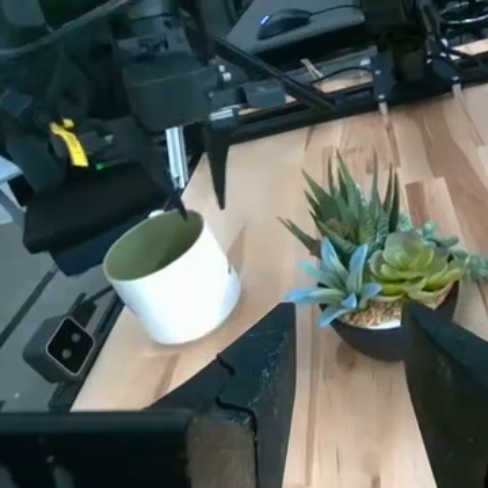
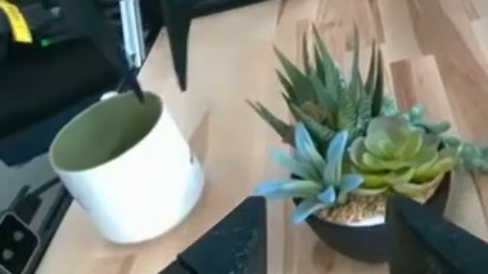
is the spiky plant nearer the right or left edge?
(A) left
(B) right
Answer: (B)
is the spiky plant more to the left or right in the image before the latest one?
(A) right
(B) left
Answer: (A)
